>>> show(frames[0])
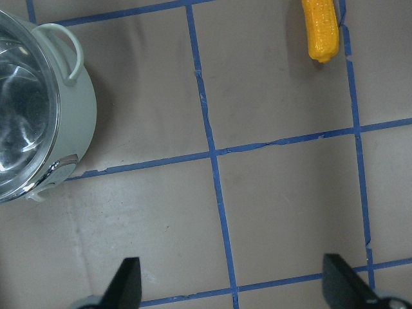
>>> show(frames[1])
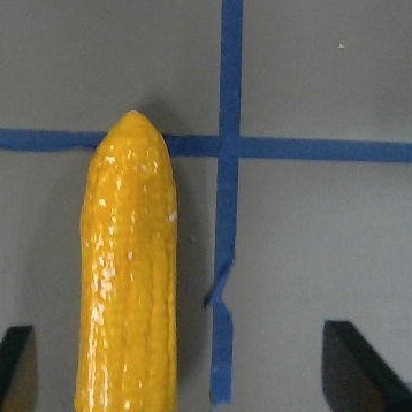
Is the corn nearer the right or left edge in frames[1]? left
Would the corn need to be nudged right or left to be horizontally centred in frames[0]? left
